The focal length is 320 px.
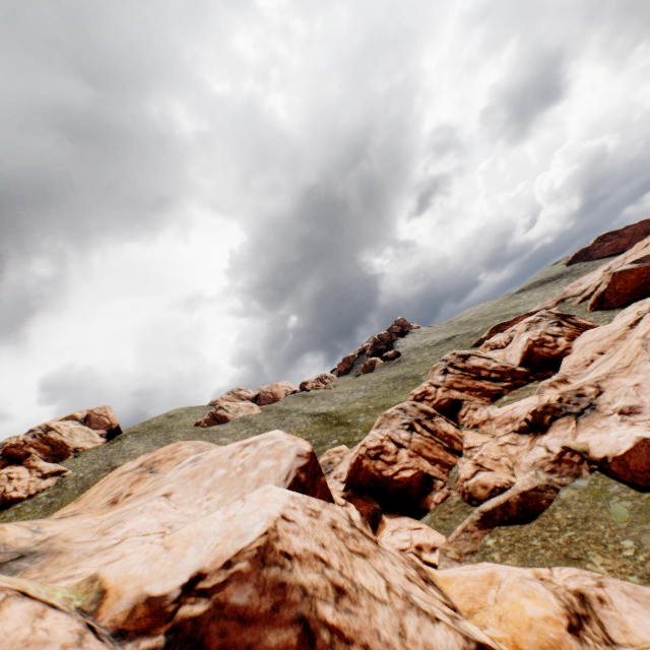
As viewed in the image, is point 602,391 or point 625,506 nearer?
point 625,506

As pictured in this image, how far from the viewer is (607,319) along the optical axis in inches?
2014

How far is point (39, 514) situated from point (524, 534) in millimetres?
77656

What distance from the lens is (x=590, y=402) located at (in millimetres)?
29375

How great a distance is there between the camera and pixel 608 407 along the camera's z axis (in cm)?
2734

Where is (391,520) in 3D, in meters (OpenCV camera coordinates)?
(5.82, 17.10, 28.42)

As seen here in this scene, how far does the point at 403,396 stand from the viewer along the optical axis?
61969 millimetres

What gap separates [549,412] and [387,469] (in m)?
16.4

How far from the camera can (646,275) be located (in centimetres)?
5100

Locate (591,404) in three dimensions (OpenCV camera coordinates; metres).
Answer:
(23.88, 7.14, 29.11)

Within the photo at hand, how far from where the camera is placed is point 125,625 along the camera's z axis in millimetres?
6469

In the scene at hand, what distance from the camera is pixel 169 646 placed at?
6.14 metres

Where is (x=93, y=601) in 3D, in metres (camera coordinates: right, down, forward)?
(-4.92, 5.89, 6.91)

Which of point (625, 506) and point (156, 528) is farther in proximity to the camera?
point (625, 506)

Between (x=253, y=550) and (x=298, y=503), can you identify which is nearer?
(x=253, y=550)

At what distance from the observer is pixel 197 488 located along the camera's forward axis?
15.4 metres

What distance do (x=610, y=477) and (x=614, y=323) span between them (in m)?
29.1

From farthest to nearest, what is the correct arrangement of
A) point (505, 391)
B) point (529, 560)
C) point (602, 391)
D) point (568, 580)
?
point (505, 391) → point (602, 391) → point (529, 560) → point (568, 580)

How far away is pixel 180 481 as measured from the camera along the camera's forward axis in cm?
1636

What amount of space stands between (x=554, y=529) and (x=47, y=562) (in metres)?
26.7

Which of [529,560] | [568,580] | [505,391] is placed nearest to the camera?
[568,580]

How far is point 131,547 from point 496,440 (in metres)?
33.1

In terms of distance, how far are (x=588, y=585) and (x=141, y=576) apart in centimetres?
1624
